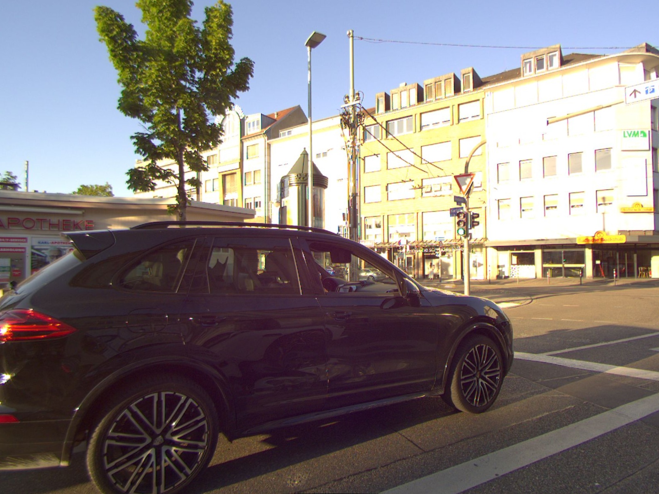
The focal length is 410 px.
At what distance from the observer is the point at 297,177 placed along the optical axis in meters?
14.0

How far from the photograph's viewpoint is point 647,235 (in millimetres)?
28226

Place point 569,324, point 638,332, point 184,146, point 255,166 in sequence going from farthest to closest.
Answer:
point 255,166 → point 184,146 → point 569,324 → point 638,332

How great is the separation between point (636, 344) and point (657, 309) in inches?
228

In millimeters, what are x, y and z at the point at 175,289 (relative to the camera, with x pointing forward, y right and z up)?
(2647, -1001, -264)

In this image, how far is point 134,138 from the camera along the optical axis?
29.1ft

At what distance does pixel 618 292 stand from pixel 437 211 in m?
23.1

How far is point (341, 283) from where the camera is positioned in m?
4.18

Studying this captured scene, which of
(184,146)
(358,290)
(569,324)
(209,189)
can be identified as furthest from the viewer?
(209,189)

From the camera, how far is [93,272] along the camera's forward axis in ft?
7.98

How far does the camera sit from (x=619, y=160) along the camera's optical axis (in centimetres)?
3040

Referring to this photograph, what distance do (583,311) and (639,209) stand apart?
25.6 m

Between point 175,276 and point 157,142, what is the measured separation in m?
7.25

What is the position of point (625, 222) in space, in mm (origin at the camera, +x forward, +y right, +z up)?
(30223, 22192, 1764)

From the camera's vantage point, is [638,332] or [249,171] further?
[249,171]

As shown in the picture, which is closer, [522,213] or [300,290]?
[300,290]

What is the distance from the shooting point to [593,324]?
883 cm

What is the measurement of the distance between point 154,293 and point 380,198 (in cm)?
4029

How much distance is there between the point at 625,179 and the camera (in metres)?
30.2

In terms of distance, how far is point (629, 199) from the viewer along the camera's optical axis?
30.3 meters

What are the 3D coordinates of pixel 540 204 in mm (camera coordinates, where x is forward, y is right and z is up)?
(33391, 17432, 3407)

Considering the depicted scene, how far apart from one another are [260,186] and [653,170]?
39.6 m

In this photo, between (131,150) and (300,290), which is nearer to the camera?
(300,290)
